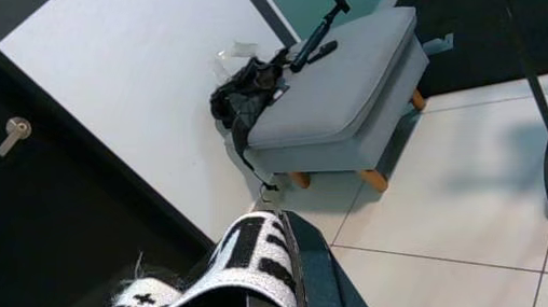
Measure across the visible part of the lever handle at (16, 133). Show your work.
Real size ≈ 9.6 cm
Edge pixels: (9, 151), (23, 118)
Size in the image = √((23 - 9)² + (151 - 118)²) = 36 px
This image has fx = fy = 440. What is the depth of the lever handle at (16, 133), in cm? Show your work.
Depth = focal length × real size / size in the image = 440 × 9.6 / 36 = 117.3 cm
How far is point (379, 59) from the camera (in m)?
1.107
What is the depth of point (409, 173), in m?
1.210
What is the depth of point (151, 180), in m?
1.261
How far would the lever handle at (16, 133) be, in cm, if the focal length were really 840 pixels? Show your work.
Depth = focal length × real size / size in the image = 840 × 9.6 / 36 = 224.0 cm
